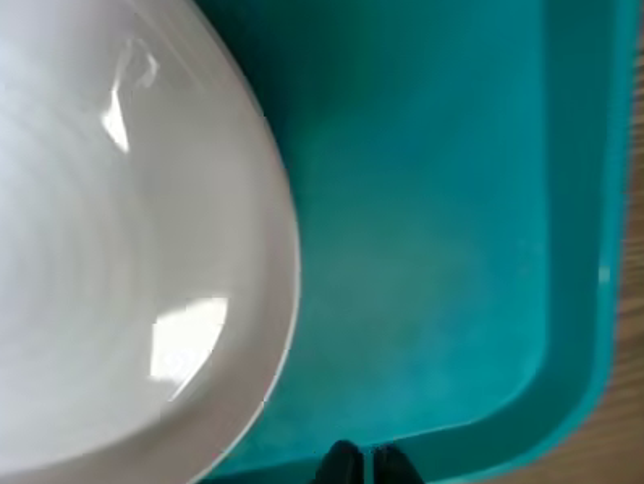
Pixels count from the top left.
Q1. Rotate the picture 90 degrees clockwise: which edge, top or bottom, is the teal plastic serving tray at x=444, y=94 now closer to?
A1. bottom

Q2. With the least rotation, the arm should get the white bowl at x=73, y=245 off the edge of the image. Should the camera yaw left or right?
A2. right

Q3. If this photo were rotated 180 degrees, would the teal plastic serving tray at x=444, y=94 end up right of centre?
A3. no

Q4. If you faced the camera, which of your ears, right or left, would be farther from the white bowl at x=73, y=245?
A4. left

